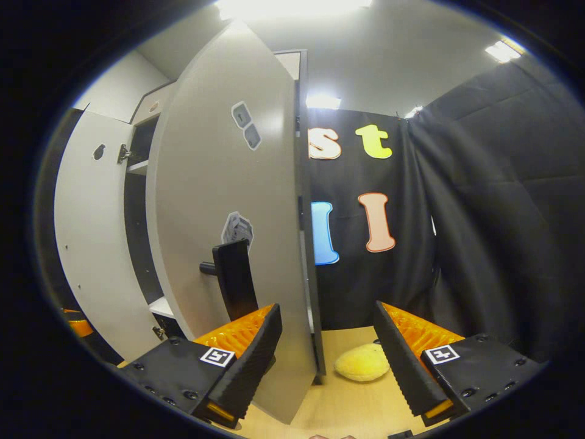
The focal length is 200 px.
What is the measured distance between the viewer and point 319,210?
2.800ft

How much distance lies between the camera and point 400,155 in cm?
95.3

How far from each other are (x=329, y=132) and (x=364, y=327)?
120.4 centimetres

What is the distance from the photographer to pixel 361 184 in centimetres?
90.3

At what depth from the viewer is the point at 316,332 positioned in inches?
13.30

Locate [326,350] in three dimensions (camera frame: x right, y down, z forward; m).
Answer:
(0.115, 0.621, 0.630)

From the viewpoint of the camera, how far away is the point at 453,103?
1.752ft

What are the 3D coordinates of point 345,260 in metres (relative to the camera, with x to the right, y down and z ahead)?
(0.232, 0.210, 0.829)

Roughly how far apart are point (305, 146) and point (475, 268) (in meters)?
0.83

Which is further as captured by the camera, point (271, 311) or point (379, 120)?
point (379, 120)

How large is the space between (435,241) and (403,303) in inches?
16.24

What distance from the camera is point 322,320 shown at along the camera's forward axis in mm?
808

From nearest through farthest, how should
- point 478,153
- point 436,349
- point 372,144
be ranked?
point 436,349, point 478,153, point 372,144

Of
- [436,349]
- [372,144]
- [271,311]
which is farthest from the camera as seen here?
[372,144]

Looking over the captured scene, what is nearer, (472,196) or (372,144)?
(472,196)

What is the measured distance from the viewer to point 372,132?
99.3 cm

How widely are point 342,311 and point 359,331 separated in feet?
0.47

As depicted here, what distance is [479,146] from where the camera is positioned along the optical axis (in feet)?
1.50

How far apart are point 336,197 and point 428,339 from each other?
0.85 m

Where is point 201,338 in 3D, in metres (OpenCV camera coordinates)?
(-0.059, 0.078, 0.087)

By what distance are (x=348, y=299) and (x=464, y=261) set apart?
22.60 inches

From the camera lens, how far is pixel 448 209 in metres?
0.70

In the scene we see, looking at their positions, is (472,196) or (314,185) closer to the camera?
(472,196)
